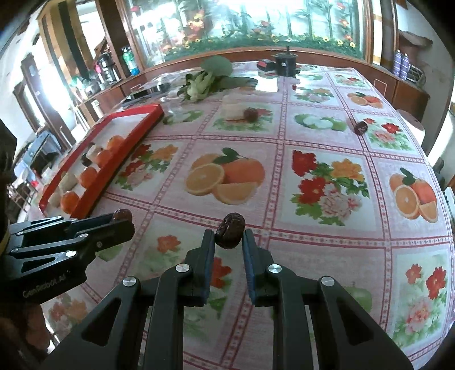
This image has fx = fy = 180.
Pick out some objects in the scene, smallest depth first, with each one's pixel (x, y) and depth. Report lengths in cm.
- red tray: [87, 202]; 18.4 cm
- orange tomato: [88, 175]; 20.9 cm
- orange tomato: [103, 157]; 23.1 cm
- orange tomato: [113, 143]; 24.9 cm
- black pot: [285, 65]; 35.2 cm

